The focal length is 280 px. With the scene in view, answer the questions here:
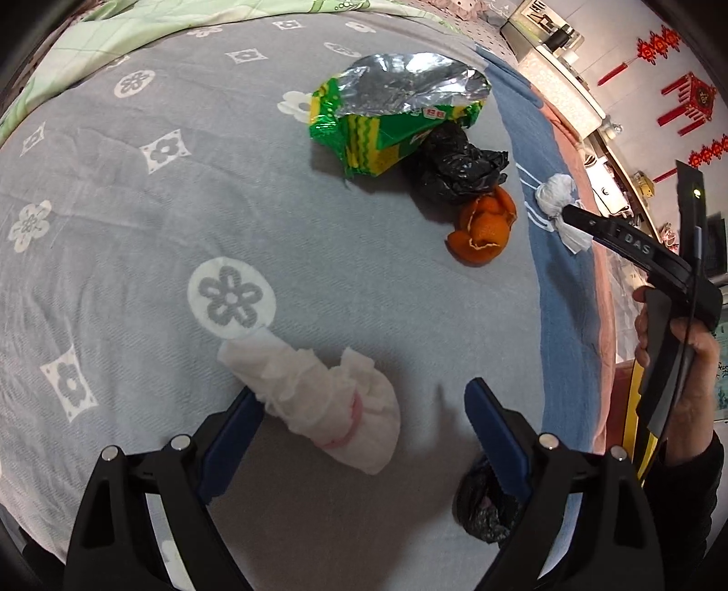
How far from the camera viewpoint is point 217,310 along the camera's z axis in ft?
0.400

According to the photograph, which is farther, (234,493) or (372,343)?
(372,343)

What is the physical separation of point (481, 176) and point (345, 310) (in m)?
0.121

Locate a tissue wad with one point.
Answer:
(319,405)

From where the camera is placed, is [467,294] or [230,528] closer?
[230,528]

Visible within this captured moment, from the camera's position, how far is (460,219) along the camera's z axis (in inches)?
7.36

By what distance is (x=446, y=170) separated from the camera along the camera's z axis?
0.506 ft

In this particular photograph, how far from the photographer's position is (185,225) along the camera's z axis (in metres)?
0.127

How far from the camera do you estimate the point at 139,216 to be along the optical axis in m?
0.117

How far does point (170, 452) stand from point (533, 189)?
0.346 metres

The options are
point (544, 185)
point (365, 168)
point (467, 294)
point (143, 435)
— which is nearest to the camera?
point (143, 435)

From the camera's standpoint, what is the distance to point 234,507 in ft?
0.319

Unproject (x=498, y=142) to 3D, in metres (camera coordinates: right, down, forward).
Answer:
(0.152, -0.189, 0.248)

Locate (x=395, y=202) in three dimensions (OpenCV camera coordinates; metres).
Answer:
(0.021, -0.073, 0.179)

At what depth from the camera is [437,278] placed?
0.173m

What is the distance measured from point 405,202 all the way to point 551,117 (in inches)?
18.35

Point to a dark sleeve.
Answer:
[692, 491]

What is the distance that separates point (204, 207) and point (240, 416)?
117mm

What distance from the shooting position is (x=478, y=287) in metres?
0.182
